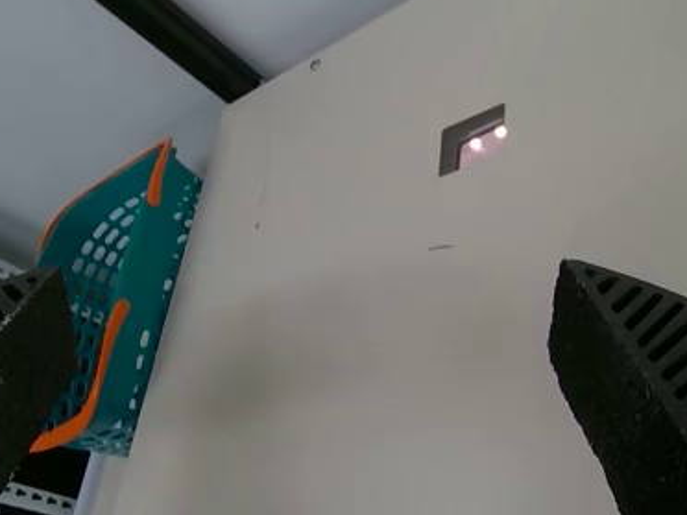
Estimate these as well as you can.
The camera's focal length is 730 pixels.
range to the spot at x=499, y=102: 59.4 centimeters.
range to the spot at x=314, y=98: 80.4 centimeters.
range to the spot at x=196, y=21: 89.5 centimeters.
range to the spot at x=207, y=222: 84.8 centimeters.
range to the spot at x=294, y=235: 71.1 centimeters.
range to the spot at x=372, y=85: 73.7 centimeters.
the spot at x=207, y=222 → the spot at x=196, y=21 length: 25.1 centimeters.
